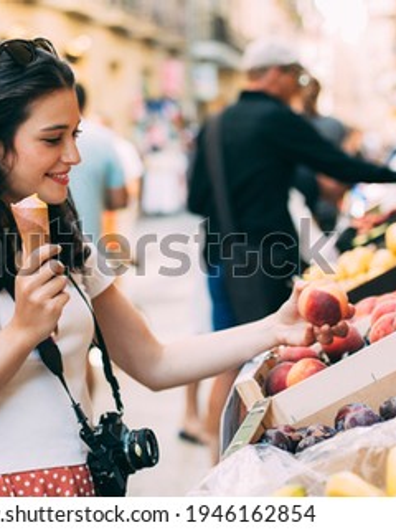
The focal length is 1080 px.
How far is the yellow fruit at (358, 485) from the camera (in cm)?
193.0
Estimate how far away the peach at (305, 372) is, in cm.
284.8
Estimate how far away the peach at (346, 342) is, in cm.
305.5
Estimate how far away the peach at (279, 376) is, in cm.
290.6
